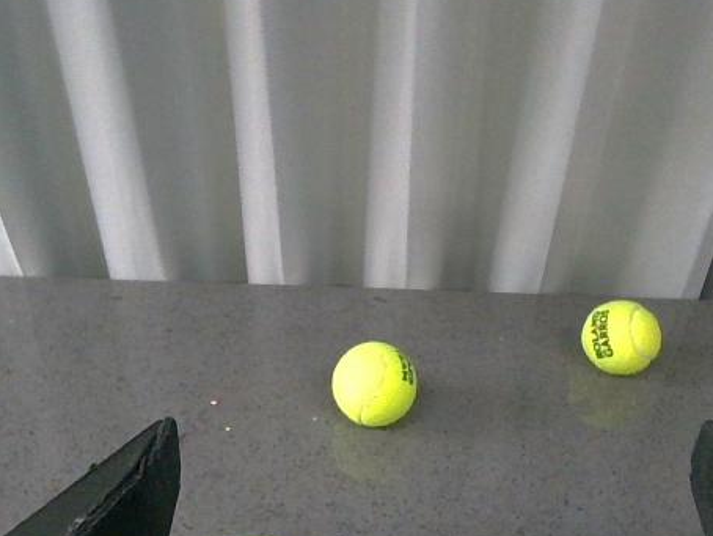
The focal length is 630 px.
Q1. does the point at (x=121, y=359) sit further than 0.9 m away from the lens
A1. Nope.

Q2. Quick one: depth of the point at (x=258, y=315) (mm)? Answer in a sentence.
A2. In camera coordinates, the point at (x=258, y=315) has a depth of 653 mm.

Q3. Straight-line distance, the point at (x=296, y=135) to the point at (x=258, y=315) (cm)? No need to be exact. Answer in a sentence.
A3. A straight line from the point at (x=296, y=135) to the point at (x=258, y=315) would be 19 cm long.

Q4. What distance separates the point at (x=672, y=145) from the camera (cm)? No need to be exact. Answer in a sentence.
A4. The range from the camera to the point at (x=672, y=145) is 65 cm.

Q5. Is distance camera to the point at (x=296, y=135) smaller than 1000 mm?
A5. Yep.

